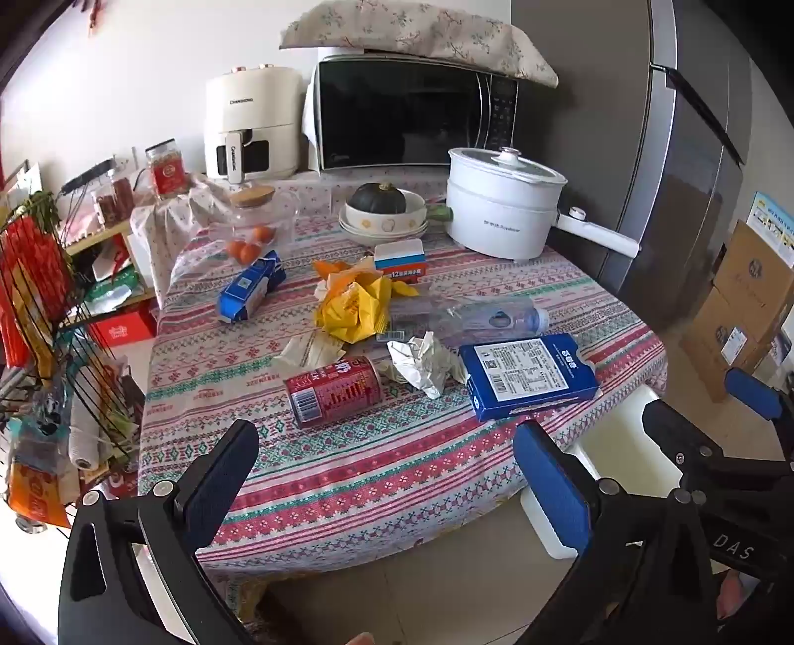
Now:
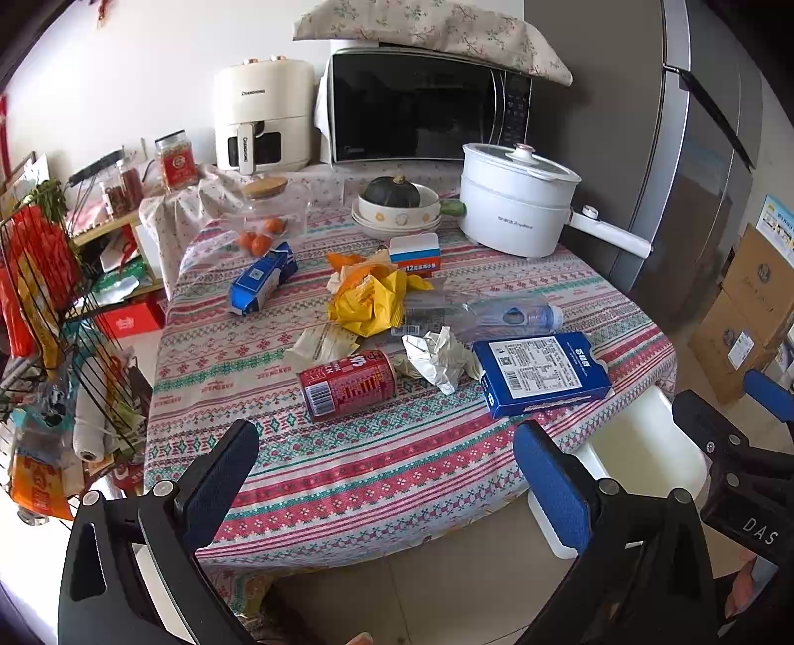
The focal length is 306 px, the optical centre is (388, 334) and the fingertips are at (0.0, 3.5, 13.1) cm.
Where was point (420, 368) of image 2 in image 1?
[405, 373]
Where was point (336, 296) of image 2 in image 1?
[323, 303]
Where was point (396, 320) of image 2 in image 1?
[380, 326]
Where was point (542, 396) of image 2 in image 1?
[528, 399]
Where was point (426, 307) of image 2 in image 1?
[410, 312]
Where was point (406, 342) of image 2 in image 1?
[391, 348]
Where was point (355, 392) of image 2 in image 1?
[340, 397]
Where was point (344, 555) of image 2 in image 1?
[335, 559]
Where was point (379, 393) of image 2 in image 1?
[365, 399]
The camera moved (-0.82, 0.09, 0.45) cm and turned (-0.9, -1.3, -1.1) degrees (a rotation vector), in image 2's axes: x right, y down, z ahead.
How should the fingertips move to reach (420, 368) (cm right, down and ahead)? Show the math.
In image 1: (405, 373)
Lens distortion: small
Without the rotation = (405, 373) rotated by (0.9, 1.3, 1.1) degrees = (411, 369)
Disparity in x = 411 − 420 = -9 px, too small to triangulate
Estimated depth ≈ 25.6 cm
Right of the camera = (x − centre x) × depth / focal length = (420 − 388) × 25.6 / 306 = 2.7 cm
Down from the camera = (y − centre y) × depth / focal length = (368 − 334) × 25.6 / 306 = 2.8 cm
Offset = (right, down, depth) − fingertips = (2.7, 2.8, 25.6) − (0.0, 3.5, 13.1) = (2.7, -0.7, 12.5) cm
If I closed now, would that point be between the fingertips? no
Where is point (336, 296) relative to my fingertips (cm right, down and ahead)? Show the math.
In image 1: (323, 303)
Lens distortion: small
Without the rotation = (323, 303) rotated by (0.9, 1.3, 1.1) degrees = (331, 297)
Disparity in x = 331 − 336 = -5 px, too small to triangulate
Estimated depth ≈ 33.6 cm
Right of the camera ≈ -5.8 cm
Down from the camera ≈ -4.3 cm
Offset = (right, down, depth) − fingertips = (-5.8, -4.3, 33.6) − (0.0, 3.5, 13.1) = (-5.8, -7.8, 20.5) cm
If I closed now, would that point be between the fingertips? no
